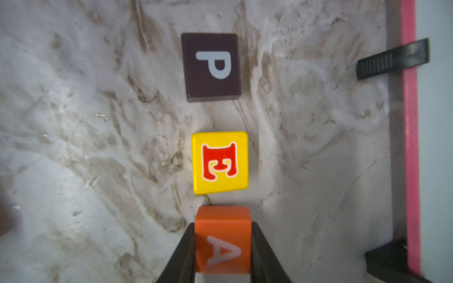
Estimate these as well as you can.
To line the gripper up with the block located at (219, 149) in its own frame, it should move 0.3 cm to the left and 4.8 cm up.
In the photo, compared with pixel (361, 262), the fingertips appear higher.
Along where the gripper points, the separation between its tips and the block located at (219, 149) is 0.7 cm.
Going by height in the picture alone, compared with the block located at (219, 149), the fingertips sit lower.
